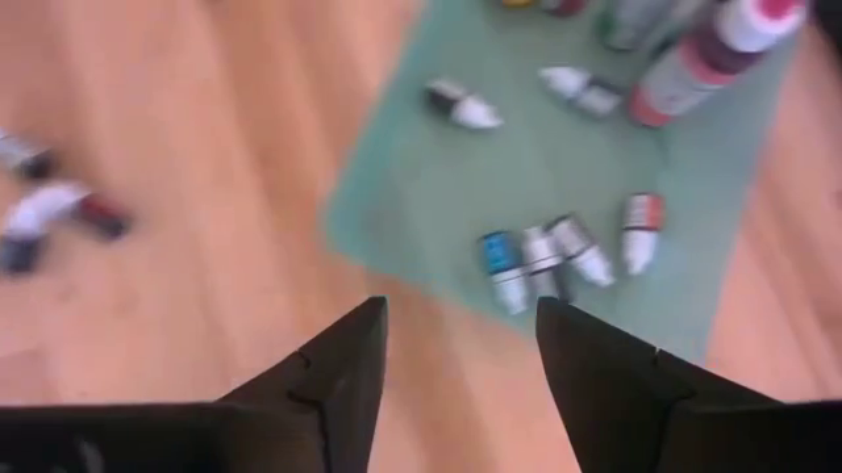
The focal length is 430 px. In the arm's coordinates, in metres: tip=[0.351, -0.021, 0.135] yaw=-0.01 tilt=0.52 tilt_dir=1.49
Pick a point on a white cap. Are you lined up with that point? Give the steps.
White cap: at (755, 21)
Going straight down, the gripper lands at: (429, 309)
Offset right in the picture ≈ 0.139 m
Offset up in the picture ≈ 0.126 m
Picture right, in the arm's axes = (cos(yaw), sin(yaw)) = (cos(-0.01), sin(-0.01)) = (1.000, -0.010)
Picture up, in the arm's axes = (-sin(yaw), cos(yaw)) = (0.010, 1.000)
Move = offset right · picture right + offset up · picture up = 0.139 · (1.000, -0.010) + 0.126 · (0.010, 1.000) = (0.140, 0.125) m
New position = tip + move = (0.351, -0.021) + (0.140, 0.125) = (0.491, 0.104) m
Length of the move = √(0.140² + 0.125²) = 0.188 m
Lined up (within 0.02 m)? 0.188 ≥ 0.02, so no
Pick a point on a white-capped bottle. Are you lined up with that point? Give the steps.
White-capped bottle: at (580, 248)
Going straight down, the gripper lands at: (429, 309)
Offset right in the picture ≈ 0.087 m
Offset up in the picture ≈ 0.035 m
Picture right, in the arm's axes = (cos(yaw), sin(yaw)) = (cos(-0.01), sin(-0.01)) = (1.000, -0.010)
Picture up, in the arm's axes = (-sin(yaw), cos(yaw)) = (0.010, 1.000)
Move = offset right · picture right + offset up · picture up = 0.087 · (1.000, -0.010) + 0.035 · (0.010, 1.000) = (0.087, 0.034) m
New position = tip + move = (0.351, -0.021) + (0.087, 0.034) = (0.438, 0.013) m
Length of the move = √(0.087² + 0.034²) = 0.093 m
Lined up (within 0.02 m)? 0.093 ≥ 0.02, so no
